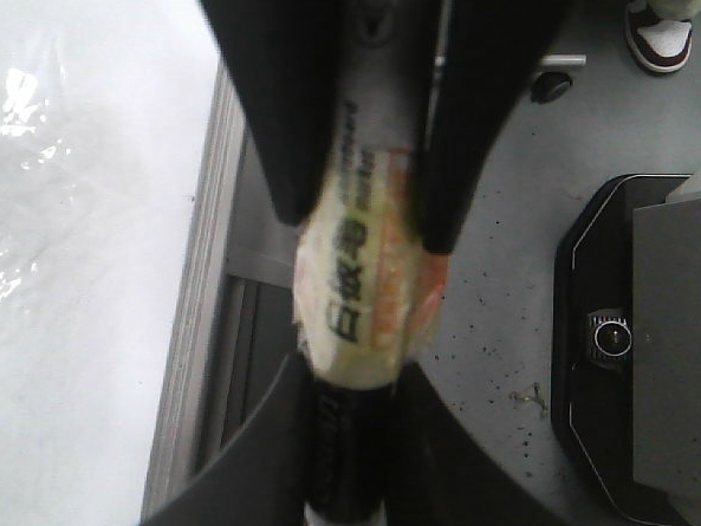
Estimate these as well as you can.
| camera depth of the point at 174,4 (cm) | 27.3 |
| the point at 478,391 to the point at 614,367 straight line (cm) | 26.1 |
| depth of the point at 570,70 (cm) | 106.9 |
| farther target (the point at 252,72, the point at 661,330) | point at 661,330 |
